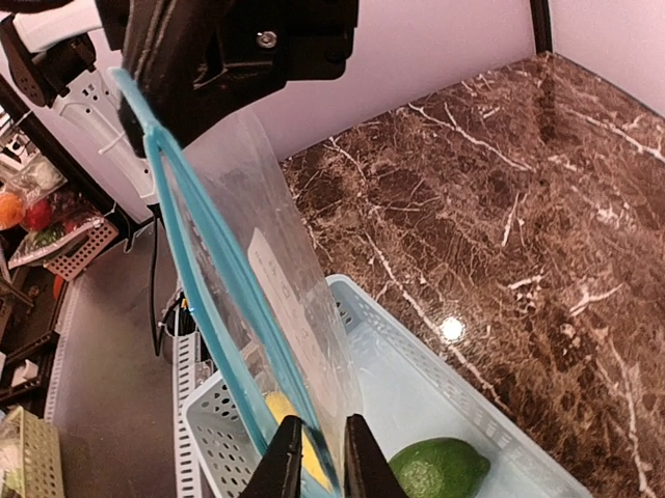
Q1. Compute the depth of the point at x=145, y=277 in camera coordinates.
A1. Close to 60.3 cm.

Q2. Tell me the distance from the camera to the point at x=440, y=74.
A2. 62.2 cm from the camera.

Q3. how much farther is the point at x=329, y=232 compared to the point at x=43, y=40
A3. The gap is 24.8 cm.

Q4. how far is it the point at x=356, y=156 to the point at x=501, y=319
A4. About 35.6 cm, straight-line.

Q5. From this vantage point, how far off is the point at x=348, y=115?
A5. Its depth is about 65.6 cm.

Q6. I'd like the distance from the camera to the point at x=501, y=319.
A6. Maybe 32.0 cm.

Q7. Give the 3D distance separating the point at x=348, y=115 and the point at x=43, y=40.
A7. My estimate is 53.6 cm.

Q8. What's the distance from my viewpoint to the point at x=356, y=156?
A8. Close to 57.0 cm.

